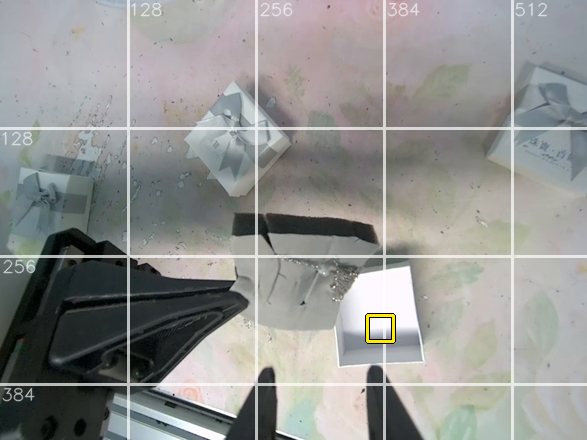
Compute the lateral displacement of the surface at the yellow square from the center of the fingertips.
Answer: 0.059 m to the right, roughly.
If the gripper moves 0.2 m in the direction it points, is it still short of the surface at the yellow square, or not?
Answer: No
